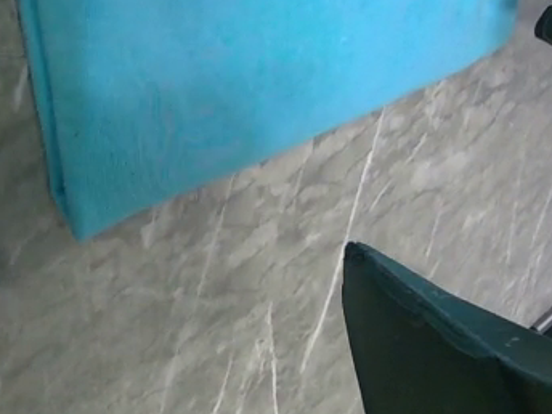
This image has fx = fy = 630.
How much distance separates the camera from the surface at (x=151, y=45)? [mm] about 161 mm
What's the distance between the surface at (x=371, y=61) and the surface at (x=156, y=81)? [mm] about 93 mm
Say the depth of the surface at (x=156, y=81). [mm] about 167 mm
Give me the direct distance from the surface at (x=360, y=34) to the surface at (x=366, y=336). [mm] about 122 mm
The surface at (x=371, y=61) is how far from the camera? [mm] about 230 mm
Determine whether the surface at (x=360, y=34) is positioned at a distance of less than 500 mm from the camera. yes
